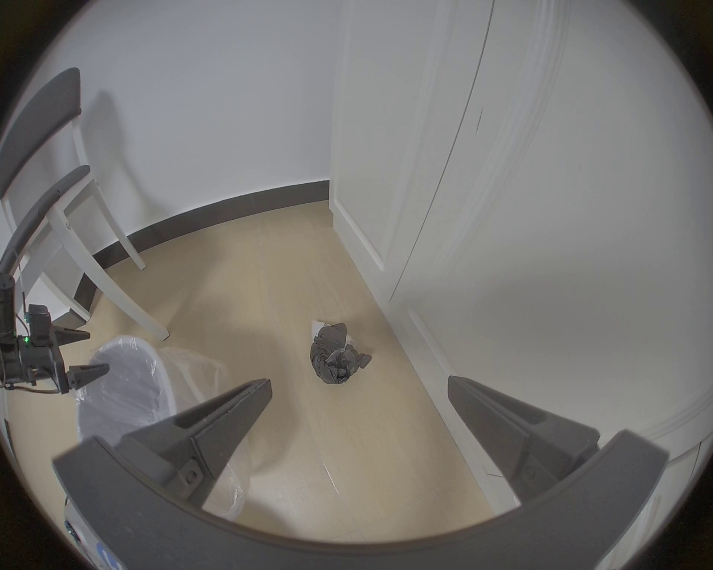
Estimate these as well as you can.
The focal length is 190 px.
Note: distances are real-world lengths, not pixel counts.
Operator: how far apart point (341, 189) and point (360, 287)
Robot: 10.9 in
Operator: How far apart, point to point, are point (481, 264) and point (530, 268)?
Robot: 2.2 in
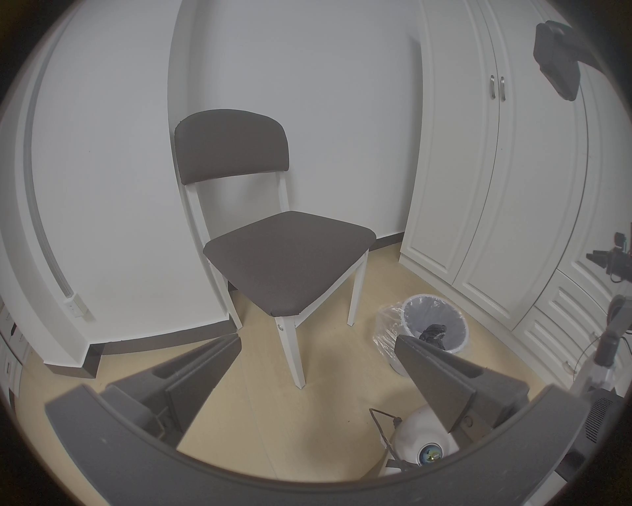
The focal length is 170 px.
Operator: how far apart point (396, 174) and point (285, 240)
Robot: 38.6 in
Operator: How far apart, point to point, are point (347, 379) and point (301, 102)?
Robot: 44.2 in
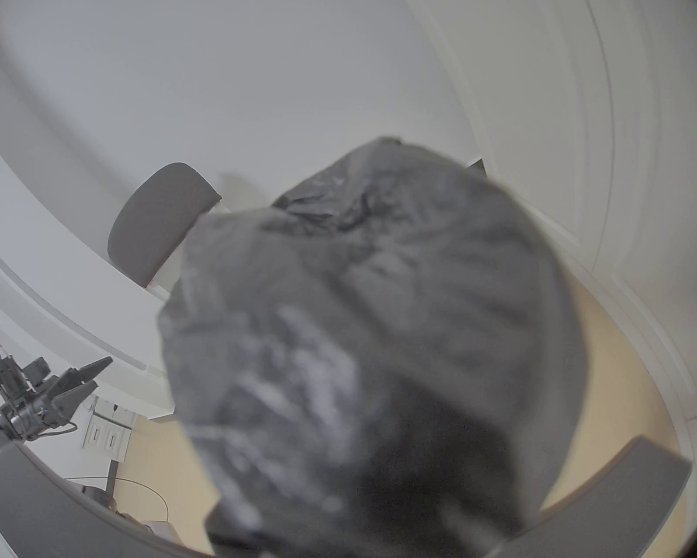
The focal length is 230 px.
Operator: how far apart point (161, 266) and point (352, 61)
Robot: 33.5 in
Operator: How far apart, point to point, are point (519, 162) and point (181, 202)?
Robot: 35.3 in
